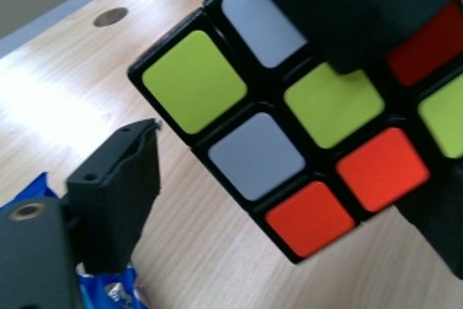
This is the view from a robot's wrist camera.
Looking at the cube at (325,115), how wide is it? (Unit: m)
Looks like 0.019 meters.
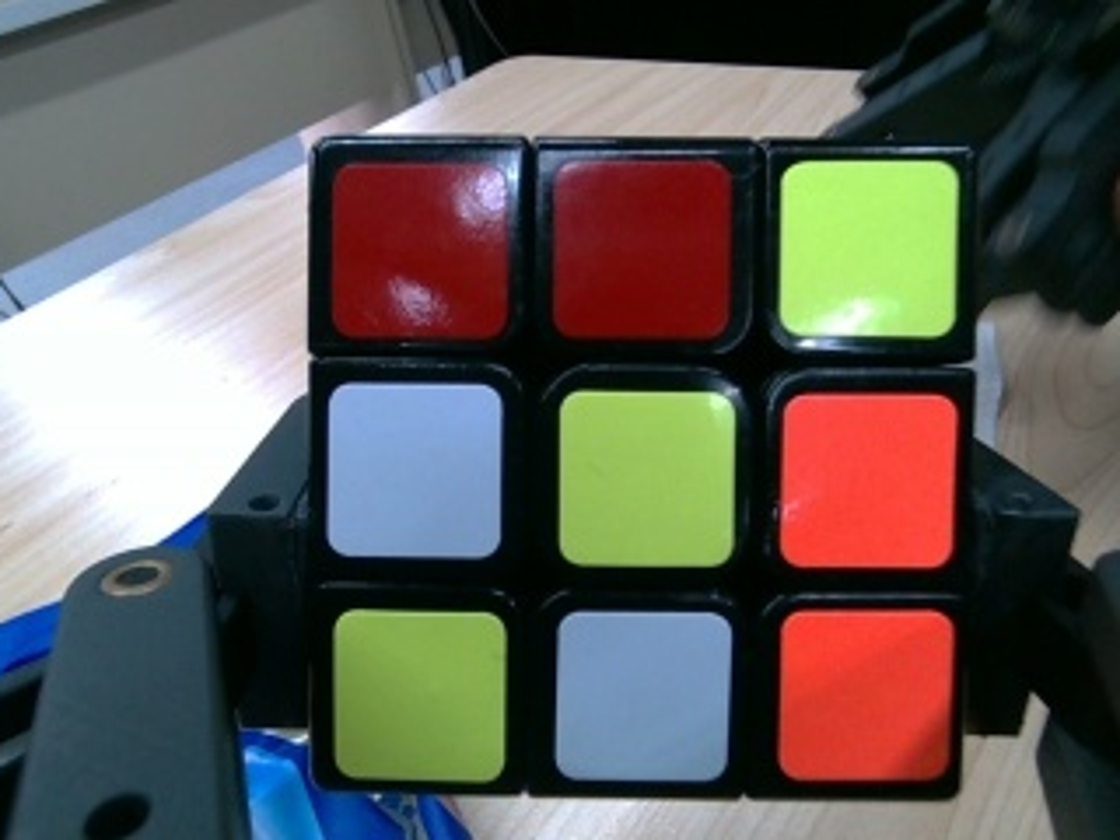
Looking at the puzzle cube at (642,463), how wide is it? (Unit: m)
Looks like 0.061 meters.
